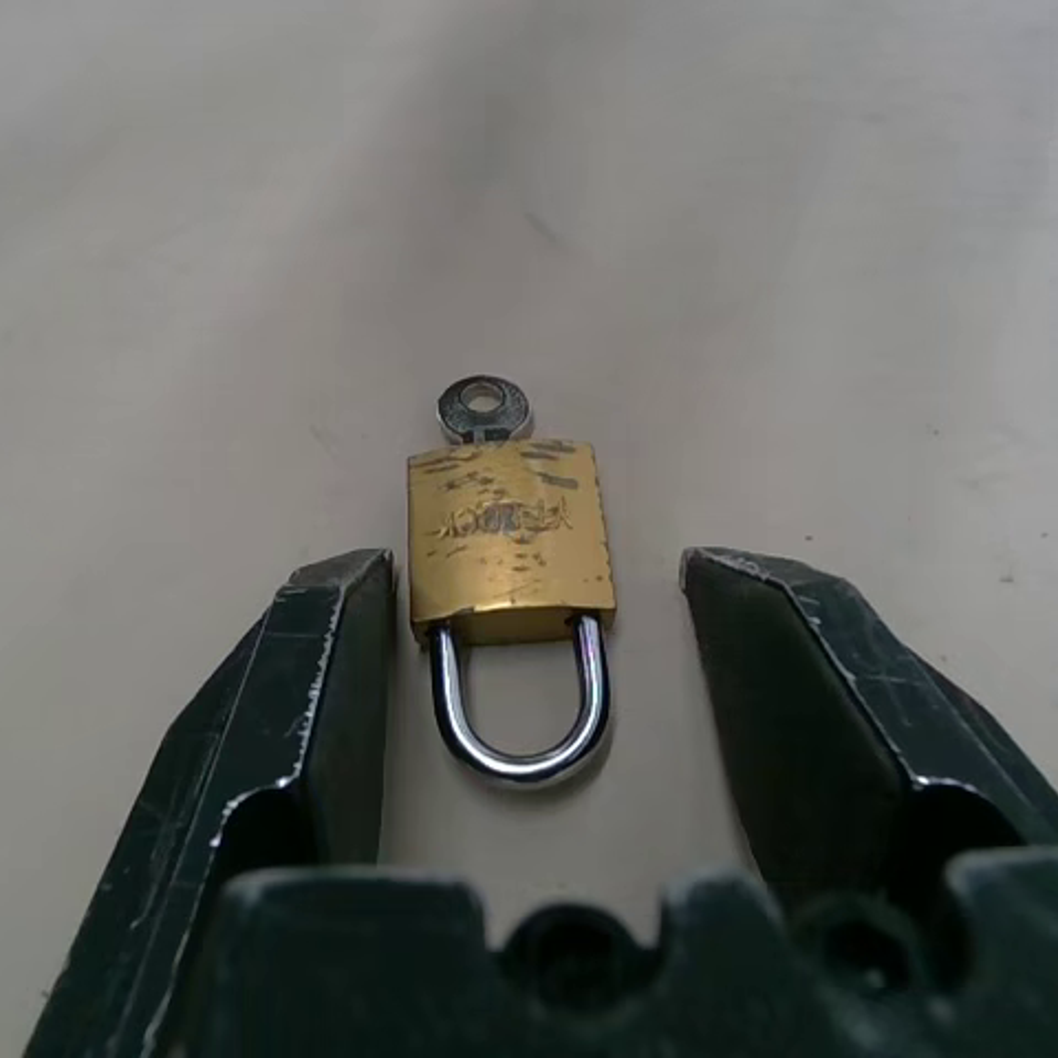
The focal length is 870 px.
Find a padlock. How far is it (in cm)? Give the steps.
Position in the image: (508, 534)
Opposite edges: (412, 583), (612, 577)
Span in pixels = √((612 - 412)² + (583 - 577)²) = 200 px
Physical span ≈ 2.4 cm
Distance from the camera = focal length · physical span / span in pixels = 870 · 2.4 / 200 = 10.4 cm
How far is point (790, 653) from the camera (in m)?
0.078
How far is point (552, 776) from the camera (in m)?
0.095
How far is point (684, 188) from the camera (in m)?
0.146
